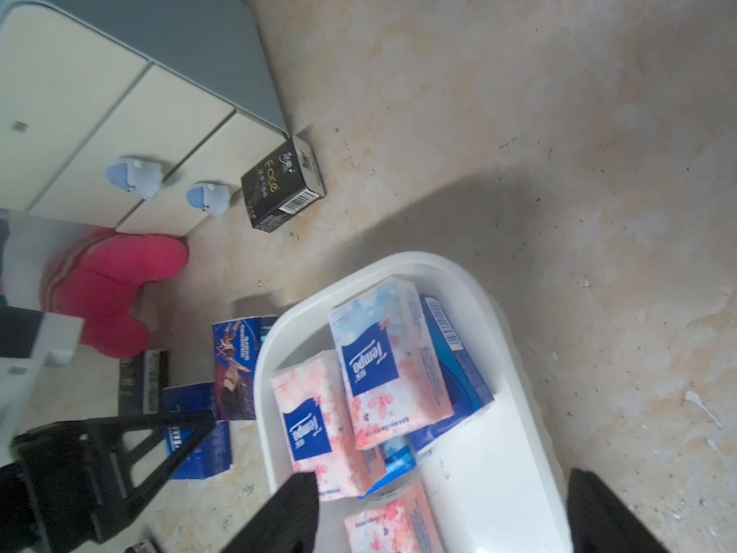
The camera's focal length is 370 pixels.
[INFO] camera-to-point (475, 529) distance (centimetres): 22
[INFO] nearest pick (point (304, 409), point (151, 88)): point (304, 409)
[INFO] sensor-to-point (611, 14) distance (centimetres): 20
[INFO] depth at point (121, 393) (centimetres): 40
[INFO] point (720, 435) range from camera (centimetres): 15
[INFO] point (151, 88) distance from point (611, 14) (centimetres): 28
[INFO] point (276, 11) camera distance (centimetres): 36
